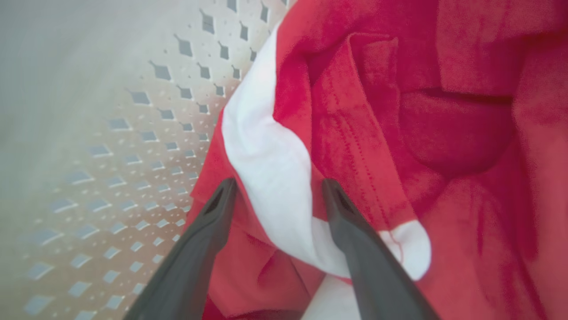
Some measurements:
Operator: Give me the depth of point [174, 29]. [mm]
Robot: about 101 mm
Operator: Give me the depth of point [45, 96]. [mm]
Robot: about 76 mm
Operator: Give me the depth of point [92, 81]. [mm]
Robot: about 88 mm
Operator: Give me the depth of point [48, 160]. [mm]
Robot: about 90 mm
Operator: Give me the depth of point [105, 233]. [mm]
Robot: about 131 mm
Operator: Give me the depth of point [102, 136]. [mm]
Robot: about 106 mm
